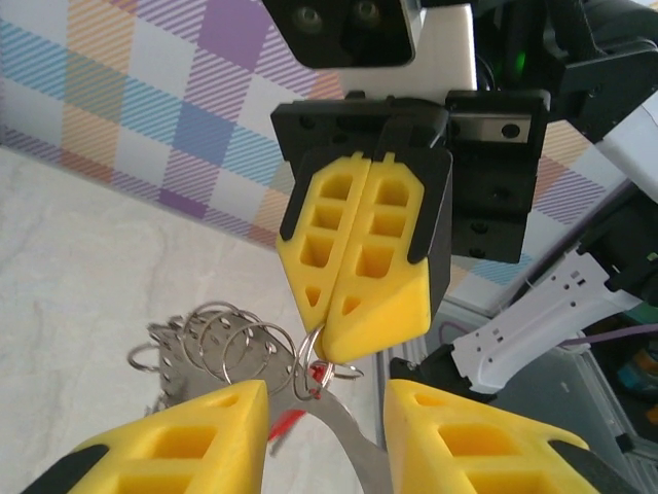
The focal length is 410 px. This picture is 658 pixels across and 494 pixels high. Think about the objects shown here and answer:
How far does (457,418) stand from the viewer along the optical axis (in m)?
0.071

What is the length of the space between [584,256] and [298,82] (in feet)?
1.464

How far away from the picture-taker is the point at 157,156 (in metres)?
0.698

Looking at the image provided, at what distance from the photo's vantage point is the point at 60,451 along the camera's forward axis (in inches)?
15.11

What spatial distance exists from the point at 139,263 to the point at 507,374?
50.9cm

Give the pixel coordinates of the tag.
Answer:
[320, 373]

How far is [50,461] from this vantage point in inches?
14.78

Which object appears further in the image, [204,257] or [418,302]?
[204,257]

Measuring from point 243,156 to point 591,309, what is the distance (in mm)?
544

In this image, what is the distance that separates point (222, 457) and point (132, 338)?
49.4 centimetres

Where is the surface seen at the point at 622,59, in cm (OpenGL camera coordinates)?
(14.1, 8.9, -18.9)

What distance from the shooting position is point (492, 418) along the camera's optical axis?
0.071m

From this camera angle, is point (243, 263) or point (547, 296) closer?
point (547, 296)

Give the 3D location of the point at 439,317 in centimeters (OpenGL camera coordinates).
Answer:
(23.1, -13.7, -80.0)

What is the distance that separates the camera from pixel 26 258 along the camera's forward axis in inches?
19.98

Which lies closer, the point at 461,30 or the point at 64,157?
the point at 461,30

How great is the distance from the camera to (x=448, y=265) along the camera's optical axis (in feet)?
0.487

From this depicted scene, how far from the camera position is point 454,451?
7.1 centimetres
